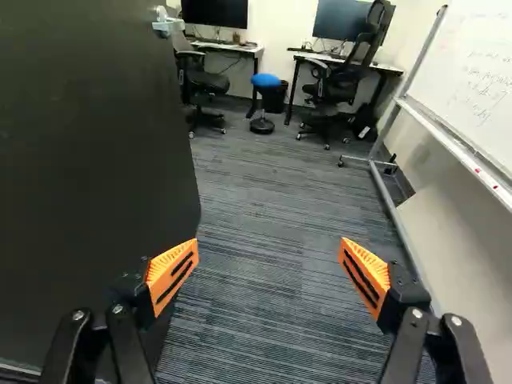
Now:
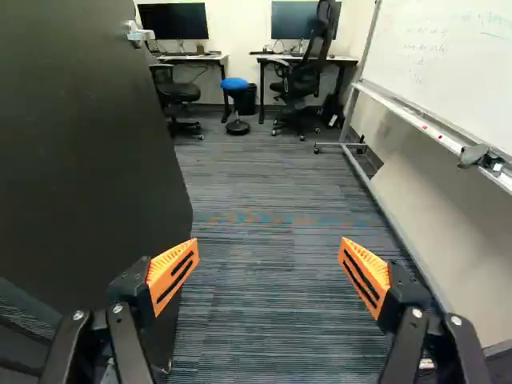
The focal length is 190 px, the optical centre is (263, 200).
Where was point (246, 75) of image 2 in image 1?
[280, 72]
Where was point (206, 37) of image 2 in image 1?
[244, 26]
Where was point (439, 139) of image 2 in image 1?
[493, 189]
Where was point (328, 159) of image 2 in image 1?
[352, 175]
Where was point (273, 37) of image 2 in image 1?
[314, 34]
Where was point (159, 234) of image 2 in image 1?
[160, 244]
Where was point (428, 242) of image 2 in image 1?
[452, 296]
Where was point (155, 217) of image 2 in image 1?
[158, 227]
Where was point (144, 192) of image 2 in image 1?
[149, 201]
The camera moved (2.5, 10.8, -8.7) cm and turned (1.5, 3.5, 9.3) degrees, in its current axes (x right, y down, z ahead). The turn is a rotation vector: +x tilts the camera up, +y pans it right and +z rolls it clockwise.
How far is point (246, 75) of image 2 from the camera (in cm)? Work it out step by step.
Same point in image 1: (280, 72)
Lens distortion: small
Corrected for the turn = (280, 72) rotated by (-1.5, -3.5, -9.3) degrees = (248, 79)
Parallax in y = 79 − 75 = 4 px, too small to triangulate
Estimated depth ≈ 286.1 cm
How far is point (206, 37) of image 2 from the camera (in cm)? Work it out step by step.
Same point in image 1: (244, 26)
Lens distortion: small
Corrected for the turn = (244, 26) rotated by (-1.5, -3.5, -9.3) degrees = (206, 39)
Parallax in y = 39 − 37 = 2 px, too small to triangulate
Estimated depth ≈ 240.5 cm
